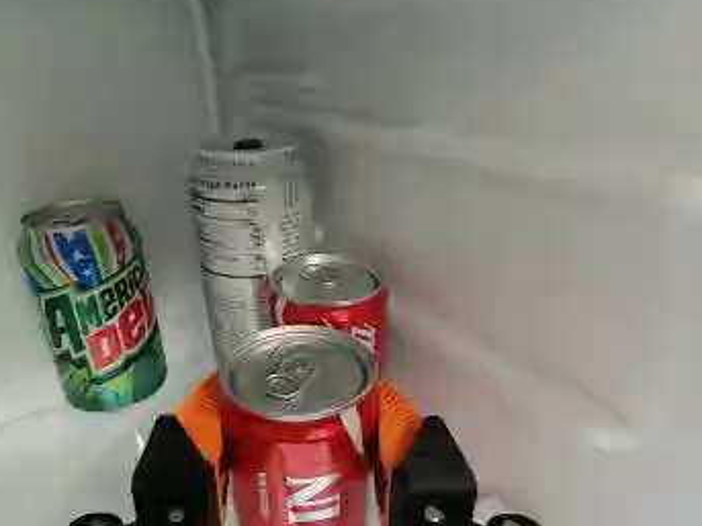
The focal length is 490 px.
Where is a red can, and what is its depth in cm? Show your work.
Location: (320, 287)
Endpoints: (276, 273), (385, 319)
Size in the image = sqrt((385 - 276)^2 + (319 - 273)^2) = 118 px
Real size: about 5.6 cm
Depth = focal length * real size / size in the image = 490 * 5.6 / 118 = 23.3 cm
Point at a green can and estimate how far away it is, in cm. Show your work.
Location: (80, 246)
Endpoints: (44, 320), (149, 285)
Size in the image = sqrt((149 - 44)^2 + (320 - 285)^2) = 111 px
Real size: about 5.8 cm
Depth = focal length * real size / size in the image = 490 * 5.8 / 111 = 25.6 cm
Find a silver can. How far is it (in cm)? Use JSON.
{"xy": [252, 209], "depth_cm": 22.9}
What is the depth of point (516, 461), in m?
0.212
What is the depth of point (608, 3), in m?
0.132
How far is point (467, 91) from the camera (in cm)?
17.6
